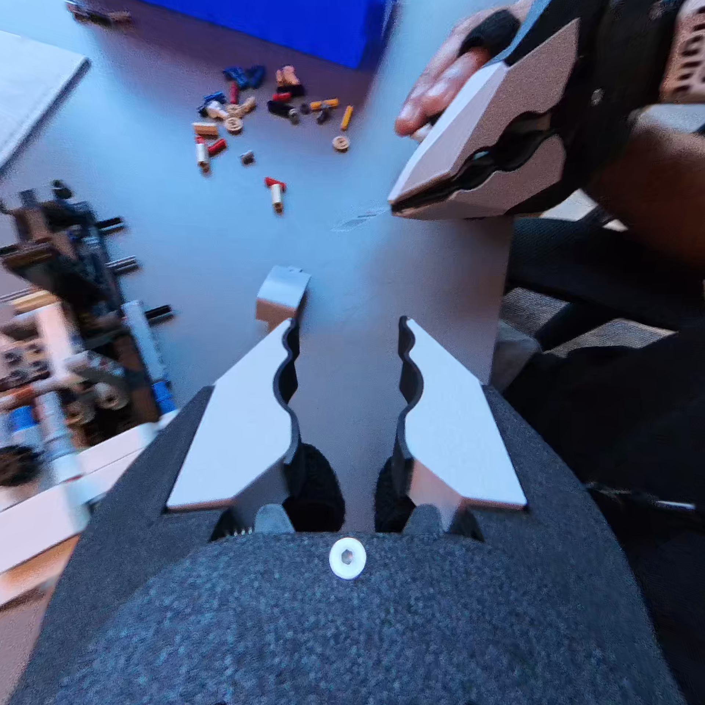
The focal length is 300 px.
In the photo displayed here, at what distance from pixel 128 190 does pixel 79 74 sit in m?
0.12

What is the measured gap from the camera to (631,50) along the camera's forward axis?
0.14 m

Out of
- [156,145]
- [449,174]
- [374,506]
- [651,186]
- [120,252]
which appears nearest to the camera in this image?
[449,174]

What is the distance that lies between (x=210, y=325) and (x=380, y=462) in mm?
134

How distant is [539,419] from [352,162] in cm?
28.3

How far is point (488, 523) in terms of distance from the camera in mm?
58

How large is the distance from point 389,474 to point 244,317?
0.13 meters

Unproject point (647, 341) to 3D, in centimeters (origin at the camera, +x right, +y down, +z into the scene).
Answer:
(80.9, -3.0, 81.1)

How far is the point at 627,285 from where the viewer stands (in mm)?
283

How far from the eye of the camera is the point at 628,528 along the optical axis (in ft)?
0.59

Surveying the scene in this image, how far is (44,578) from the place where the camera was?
0.300 ft

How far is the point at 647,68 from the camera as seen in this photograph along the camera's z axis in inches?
5.85

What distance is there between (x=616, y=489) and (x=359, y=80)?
0.38 m

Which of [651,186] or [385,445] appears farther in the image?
[651,186]

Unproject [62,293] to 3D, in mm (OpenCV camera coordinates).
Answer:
(-128, -26, 130)

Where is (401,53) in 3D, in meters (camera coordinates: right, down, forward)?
(0.046, -0.284, 0.282)

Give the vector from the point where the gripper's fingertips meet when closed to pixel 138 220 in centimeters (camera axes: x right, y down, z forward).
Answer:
(-14.4, -7.4, 4.6)

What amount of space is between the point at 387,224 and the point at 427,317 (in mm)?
79

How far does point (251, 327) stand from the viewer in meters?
0.19

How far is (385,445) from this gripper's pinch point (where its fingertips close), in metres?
0.08

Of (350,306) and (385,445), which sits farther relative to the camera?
(350,306)

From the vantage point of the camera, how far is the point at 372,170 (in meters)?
0.24

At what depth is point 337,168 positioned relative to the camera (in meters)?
0.23

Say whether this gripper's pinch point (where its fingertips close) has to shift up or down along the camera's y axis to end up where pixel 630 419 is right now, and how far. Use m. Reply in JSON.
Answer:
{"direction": "down", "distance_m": 0.062}

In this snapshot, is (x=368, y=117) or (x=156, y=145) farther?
(x=368, y=117)

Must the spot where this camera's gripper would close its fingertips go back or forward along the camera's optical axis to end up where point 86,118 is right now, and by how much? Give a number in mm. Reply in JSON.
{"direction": "forward", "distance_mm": 64}

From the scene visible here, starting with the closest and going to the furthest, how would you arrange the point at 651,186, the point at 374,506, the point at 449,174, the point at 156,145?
the point at 449,174 → the point at 374,506 → the point at 156,145 → the point at 651,186
